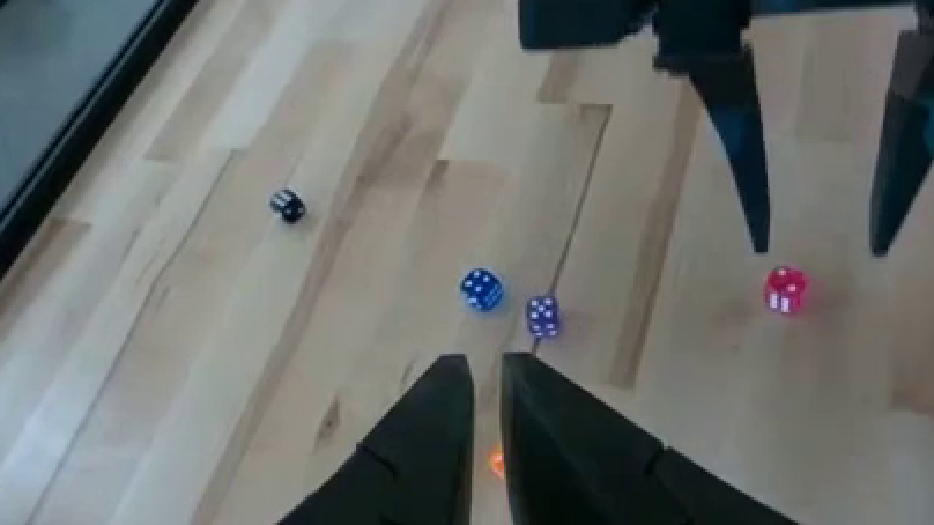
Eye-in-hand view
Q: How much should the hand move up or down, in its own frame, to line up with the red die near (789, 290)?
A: It's 5.9 cm down.
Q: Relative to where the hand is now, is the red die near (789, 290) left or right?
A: I'd say right.
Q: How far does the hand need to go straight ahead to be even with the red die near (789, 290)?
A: About 17.3 cm.
